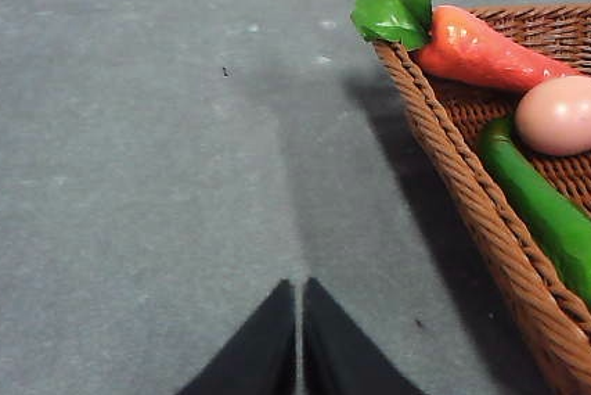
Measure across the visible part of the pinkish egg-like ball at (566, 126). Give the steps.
True span: about 4.4 cm
Opposite edges: (566, 76), (566, 154)
Apparent span = 154 - 76 = 78 px
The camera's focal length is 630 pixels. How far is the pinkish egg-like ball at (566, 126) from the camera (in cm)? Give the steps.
Distance = focal length * true span / apparent span = 630 * 4.4 / 78 = 35.5 cm
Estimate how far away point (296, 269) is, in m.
0.308
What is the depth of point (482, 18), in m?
0.420
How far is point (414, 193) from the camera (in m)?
0.361
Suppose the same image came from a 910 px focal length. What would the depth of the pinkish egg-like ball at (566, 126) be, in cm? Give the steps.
Distance = focal length * true span / apparent span = 910 * 4.4 / 78 = 51.3 cm
